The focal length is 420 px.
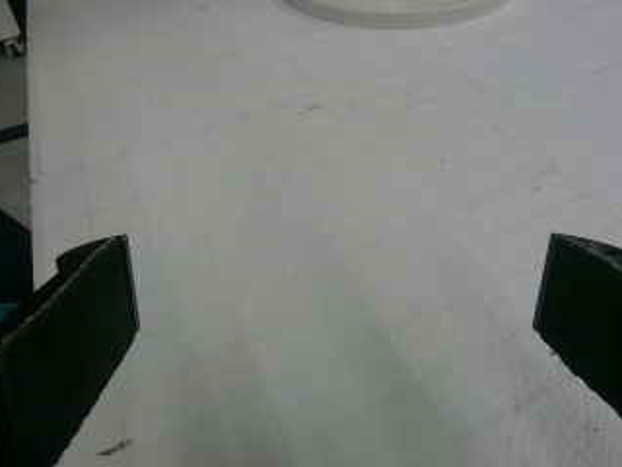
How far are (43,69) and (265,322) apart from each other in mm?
276

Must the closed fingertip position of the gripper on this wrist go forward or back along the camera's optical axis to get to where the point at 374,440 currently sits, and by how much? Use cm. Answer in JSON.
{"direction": "forward", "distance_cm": 2.1}

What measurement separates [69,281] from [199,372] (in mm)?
91

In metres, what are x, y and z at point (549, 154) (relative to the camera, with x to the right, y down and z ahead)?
(0.120, -0.040, 0.219)

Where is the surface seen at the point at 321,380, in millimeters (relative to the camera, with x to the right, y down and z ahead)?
(3, 51, 147)

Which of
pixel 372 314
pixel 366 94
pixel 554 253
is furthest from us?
pixel 366 94

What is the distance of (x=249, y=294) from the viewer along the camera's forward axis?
17.0 centimetres

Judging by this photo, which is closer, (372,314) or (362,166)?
(372,314)

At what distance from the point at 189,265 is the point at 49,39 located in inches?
11.03

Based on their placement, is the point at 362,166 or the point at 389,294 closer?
the point at 389,294

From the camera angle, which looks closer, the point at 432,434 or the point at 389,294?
the point at 432,434

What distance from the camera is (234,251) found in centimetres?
18.4

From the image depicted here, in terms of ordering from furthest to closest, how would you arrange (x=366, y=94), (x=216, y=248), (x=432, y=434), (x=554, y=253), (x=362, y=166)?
(x=366, y=94) > (x=362, y=166) > (x=216, y=248) > (x=432, y=434) > (x=554, y=253)

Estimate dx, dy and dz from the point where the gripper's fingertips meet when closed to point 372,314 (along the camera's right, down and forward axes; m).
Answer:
(0.020, 0.024, 0.050)

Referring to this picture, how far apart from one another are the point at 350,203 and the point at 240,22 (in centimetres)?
21.8

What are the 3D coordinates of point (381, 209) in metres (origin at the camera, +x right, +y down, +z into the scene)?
(0.033, -0.011, 0.198)

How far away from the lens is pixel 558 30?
305 mm

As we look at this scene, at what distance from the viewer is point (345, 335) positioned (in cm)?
15.7

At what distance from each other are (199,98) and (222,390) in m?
0.190

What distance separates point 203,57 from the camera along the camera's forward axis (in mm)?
301

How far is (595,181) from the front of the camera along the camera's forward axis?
20.5cm

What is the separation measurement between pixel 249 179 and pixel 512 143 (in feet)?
0.454

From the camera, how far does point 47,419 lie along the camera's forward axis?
61 mm

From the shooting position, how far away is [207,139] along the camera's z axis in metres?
0.238

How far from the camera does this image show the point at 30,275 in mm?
290

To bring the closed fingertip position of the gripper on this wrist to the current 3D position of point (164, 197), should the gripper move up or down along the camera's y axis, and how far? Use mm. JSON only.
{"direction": "up", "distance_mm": 24}

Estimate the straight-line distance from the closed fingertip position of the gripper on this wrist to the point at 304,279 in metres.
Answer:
0.063
